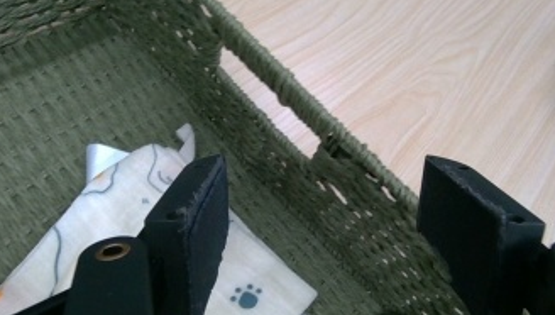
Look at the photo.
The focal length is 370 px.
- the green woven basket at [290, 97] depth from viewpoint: 18 cm
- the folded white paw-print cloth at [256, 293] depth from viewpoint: 22 cm
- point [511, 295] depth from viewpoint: 7 cm
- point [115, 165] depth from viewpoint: 24 cm
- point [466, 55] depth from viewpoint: 39 cm
